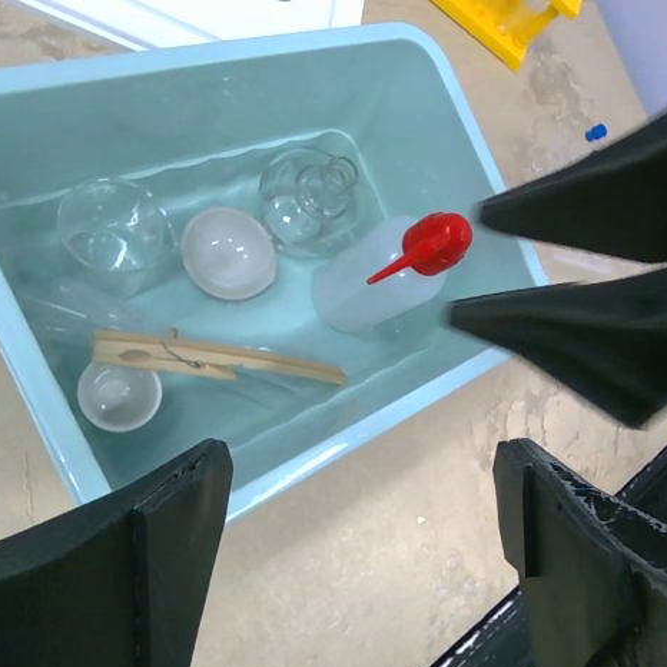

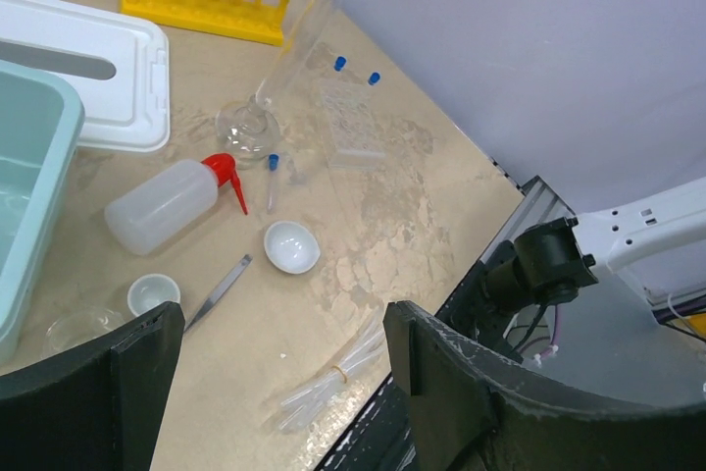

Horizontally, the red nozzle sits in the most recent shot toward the left.
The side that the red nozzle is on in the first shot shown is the right.
